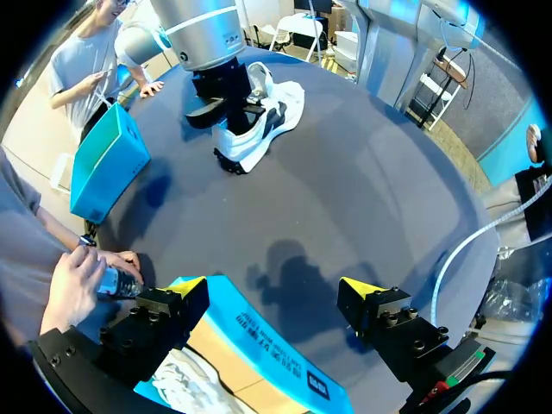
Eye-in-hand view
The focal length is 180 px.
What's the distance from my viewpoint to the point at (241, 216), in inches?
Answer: Approx. 14.0 in
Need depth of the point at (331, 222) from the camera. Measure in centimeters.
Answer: Approx. 33.2 cm
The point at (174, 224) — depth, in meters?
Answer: Approx. 0.368 m
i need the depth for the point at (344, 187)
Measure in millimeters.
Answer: Approx. 348 mm
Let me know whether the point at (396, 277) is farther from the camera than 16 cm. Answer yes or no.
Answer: Yes
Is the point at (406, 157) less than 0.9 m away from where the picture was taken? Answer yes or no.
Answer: Yes
